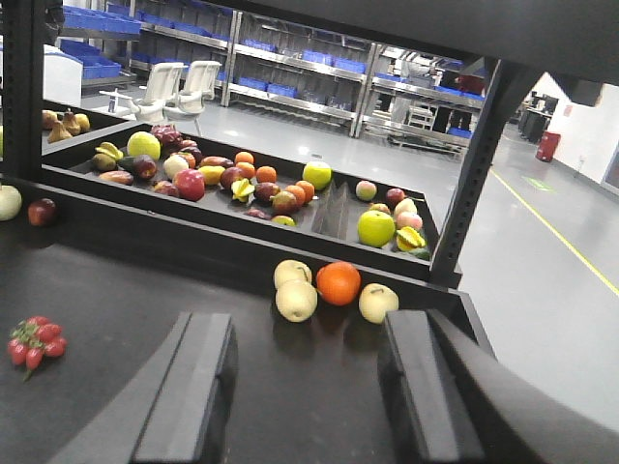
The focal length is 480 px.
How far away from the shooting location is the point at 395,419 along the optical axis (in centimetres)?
10.2

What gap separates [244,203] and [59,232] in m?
0.555

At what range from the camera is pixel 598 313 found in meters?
3.081

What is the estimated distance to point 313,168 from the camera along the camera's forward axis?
173.0 cm

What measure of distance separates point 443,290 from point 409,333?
100.6cm

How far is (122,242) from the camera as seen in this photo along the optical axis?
1.089m

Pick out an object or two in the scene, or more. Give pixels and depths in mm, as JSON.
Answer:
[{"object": "orange", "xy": [339, 282], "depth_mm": 986}]

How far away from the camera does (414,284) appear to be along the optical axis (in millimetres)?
1064

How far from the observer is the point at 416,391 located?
0.095 metres

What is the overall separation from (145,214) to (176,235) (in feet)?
0.283

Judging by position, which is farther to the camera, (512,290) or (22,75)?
(512,290)

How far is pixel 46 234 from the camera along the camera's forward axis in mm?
1046

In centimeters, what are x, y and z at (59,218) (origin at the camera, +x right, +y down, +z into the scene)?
(-57.5, 0.6, 110.7)

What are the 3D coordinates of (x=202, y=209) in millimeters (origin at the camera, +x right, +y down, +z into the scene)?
(-265, -18, 1190)

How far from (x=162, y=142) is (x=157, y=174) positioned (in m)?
0.219

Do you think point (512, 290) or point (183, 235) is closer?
point (183, 235)

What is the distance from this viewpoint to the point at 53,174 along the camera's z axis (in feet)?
3.966

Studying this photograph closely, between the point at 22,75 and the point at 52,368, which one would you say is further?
the point at 22,75
